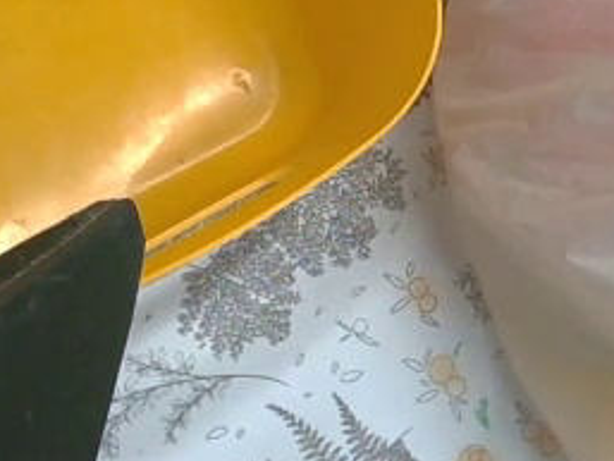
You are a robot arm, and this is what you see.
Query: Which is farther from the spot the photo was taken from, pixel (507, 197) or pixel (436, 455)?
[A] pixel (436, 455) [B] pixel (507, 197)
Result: [A] pixel (436, 455)
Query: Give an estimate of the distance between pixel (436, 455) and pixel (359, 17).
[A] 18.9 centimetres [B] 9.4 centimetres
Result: [A] 18.9 centimetres
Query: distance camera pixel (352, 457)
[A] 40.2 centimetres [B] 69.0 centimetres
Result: [A] 40.2 centimetres
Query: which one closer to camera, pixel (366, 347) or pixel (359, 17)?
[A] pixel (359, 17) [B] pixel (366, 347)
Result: [A] pixel (359, 17)
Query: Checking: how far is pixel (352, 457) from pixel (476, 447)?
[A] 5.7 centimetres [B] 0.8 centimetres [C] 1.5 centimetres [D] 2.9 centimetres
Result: [A] 5.7 centimetres
